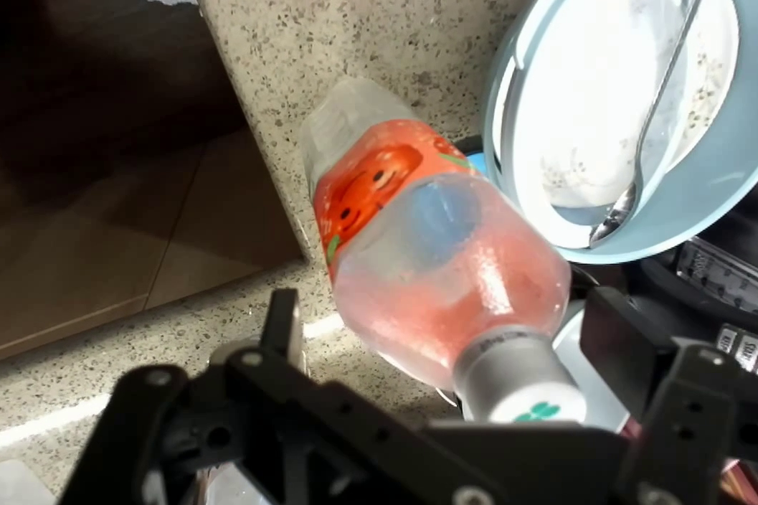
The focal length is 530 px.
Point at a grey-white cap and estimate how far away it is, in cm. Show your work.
Location: (515, 373)
Endpoints: (454, 377), (571, 375)
Span in pixels = sqrt((571 - 454)**2 + (377 - 375)**2) = 117 px
Physical span ~ 3.3 cm
Depth = focal length * physical span / span in pixels = 530 * 3.3 / 117 = 14.9 cm
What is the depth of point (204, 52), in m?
1.141
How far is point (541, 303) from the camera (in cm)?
17.3
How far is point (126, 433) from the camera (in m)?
0.091
